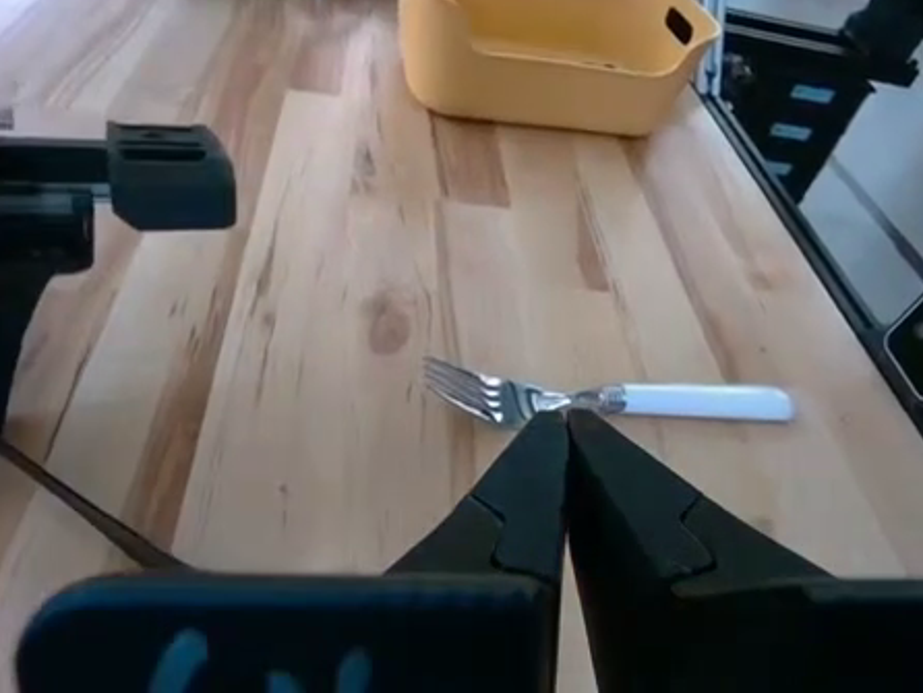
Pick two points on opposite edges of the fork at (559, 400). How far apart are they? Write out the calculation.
Real span: about 16.0 cm
Opposite edges: (430, 389), (787, 420)
Span in the image = sqrt((787 - 430)^2 + (420 - 389)^2) = 358 px
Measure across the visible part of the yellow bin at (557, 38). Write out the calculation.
Real span: about 18.8 cm
Opposite edges: (401, 20), (701, 52)
Span in the image = sqrt((701 - 401)^2 + (52 - 20)^2) = 302 px
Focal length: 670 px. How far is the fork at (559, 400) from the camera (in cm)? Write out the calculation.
Depth = focal length * real span / span in the image = 670 * 16.0 / 358 = 29.9 cm
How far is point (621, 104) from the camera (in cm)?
44.0
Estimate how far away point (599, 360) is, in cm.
30.5
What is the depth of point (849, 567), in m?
0.253
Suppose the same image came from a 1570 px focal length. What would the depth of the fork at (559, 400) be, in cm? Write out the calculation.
Depth = focal length * real span / span in the image = 1570 * 16.0 / 358 = 70.2 cm
